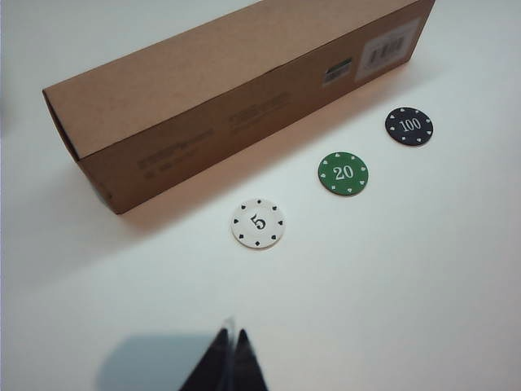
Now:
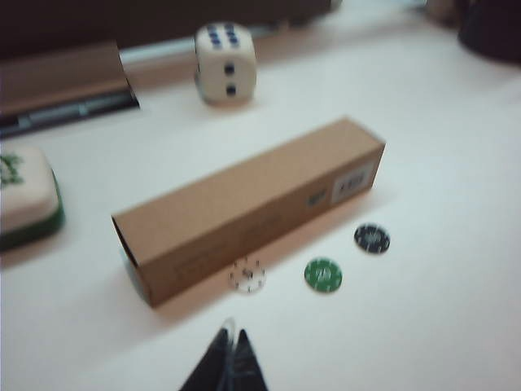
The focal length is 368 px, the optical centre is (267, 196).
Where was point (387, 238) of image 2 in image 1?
[430, 126]
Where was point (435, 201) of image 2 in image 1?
[495, 77]
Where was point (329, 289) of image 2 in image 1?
[350, 190]
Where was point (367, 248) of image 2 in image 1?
[402, 138]
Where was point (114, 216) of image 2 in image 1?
[46, 89]
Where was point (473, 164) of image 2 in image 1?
out of view
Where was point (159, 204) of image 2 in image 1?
[111, 72]
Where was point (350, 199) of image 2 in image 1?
[381, 75]
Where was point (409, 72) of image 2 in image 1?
out of view
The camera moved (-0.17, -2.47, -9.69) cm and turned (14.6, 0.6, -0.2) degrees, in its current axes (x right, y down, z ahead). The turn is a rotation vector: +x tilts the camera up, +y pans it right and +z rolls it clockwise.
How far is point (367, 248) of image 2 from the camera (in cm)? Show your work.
Same point in image 1: (402, 138)
Lens distortion: small
Without the rotation = (402, 138) rotated by (-14.6, -0.6, 0.2) degrees = (397, 233)
Shift in x = 397 - 367 = 30 px
Pixels from centre = 397 - 267 = 130 px
Depth = (focal length * move right - pixels from centre * move ahead) / shift = (368 * (-0.17) - 130 * (-9.69)) / 30 = (-62.56 - (-1259.7)) / 30 = 1197.14 / 30 = 39.9 cm
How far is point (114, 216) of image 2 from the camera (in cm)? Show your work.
Same point in image 1: (46, 89)
Lens distortion: small
Without the rotation = (46, 89) rotated by (-14.6, -0.6, 0.2) degrees = (50, 185)
Shift in x = 50 - 114 = -64 px
Pixels from centre = 50 - 267 = -217 px
Depth = (focal length * move right - pixels from centre * move ahead) / shift = (368 * (-0.17) - (-217) * (-9.69)) / (-64) = (-62.56 - 2102.73) / (-64) = -2165.29 / (-64) = 33.8 cm
